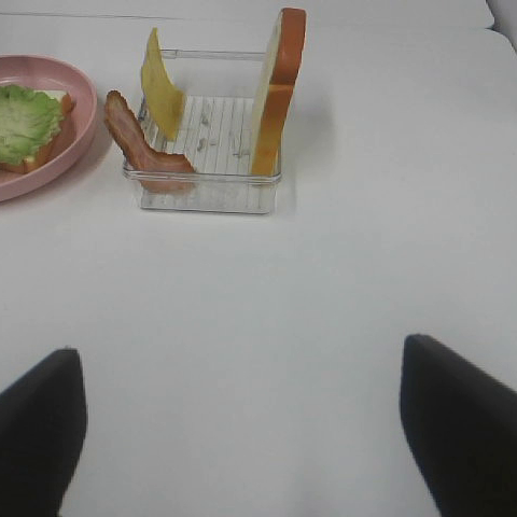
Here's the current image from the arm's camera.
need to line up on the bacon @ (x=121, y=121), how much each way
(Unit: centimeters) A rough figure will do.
Left 8 cm, then up 1 cm
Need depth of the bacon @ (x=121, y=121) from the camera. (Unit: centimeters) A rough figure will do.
44 cm
